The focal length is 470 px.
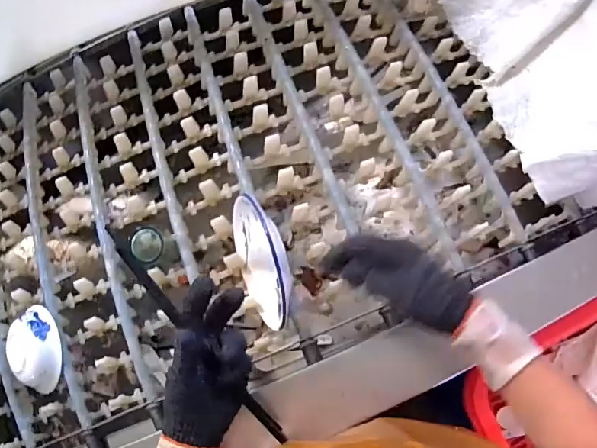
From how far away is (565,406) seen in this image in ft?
1.174

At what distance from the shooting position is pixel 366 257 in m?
0.419

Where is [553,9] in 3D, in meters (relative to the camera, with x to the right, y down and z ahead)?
(0.379, -0.353, 0.603)

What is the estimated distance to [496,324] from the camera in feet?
1.242

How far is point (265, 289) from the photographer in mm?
580

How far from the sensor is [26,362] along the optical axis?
1.648 feet

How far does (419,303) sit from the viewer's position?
384mm

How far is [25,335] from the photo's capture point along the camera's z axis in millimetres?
515

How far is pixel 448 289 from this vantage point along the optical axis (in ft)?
1.251

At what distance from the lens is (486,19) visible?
659mm

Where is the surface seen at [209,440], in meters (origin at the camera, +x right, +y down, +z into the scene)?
(-0.092, 0.206, 0.417)
